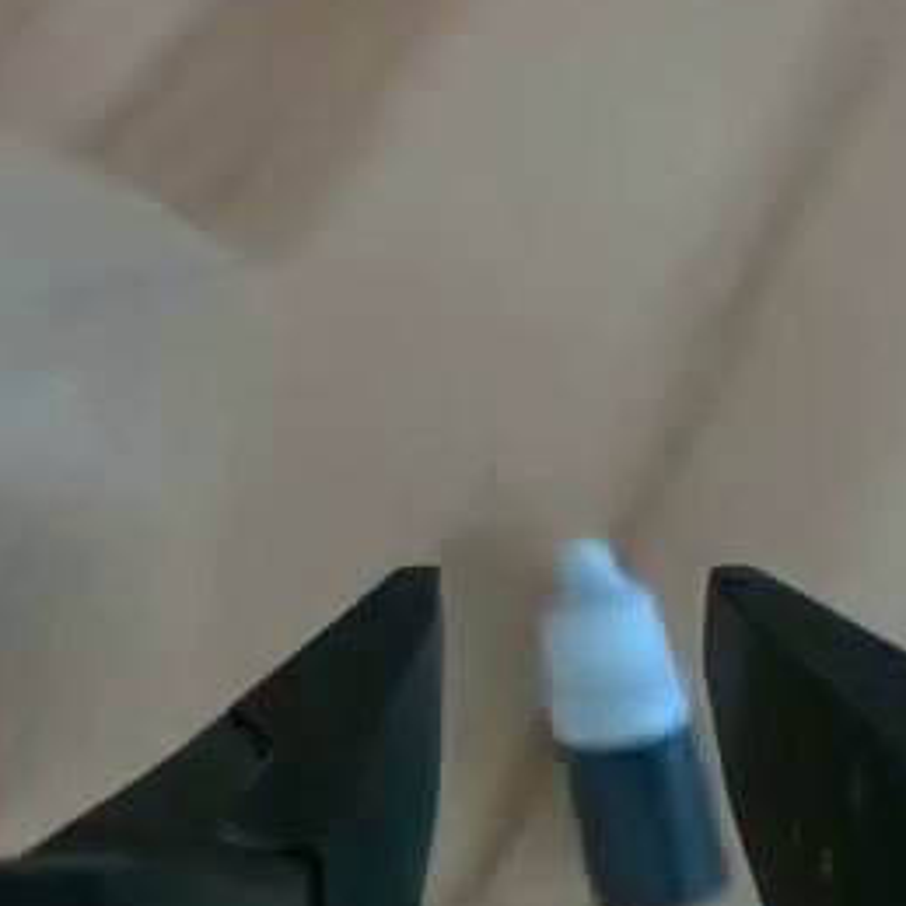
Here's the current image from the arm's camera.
The maximum extent of the white cap seen at (x=617, y=701) is roughly 2.8 cm.
From the viewpoint of this photo, the white cap seen at (x=617, y=701) is 13.9 cm away.
Measured across, the white cap seen at (x=617, y=701) comes to 1.6 cm.
